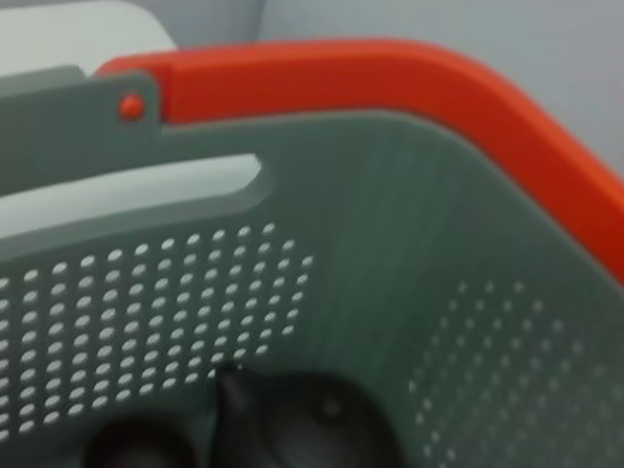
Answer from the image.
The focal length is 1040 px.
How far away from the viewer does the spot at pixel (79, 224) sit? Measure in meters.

0.343 meters

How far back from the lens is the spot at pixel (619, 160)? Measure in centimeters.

49.3 centimeters

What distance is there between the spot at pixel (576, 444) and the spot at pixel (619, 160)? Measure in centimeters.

17.4 centimeters

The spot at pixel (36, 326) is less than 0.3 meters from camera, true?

No

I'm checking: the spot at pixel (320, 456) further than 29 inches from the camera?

No

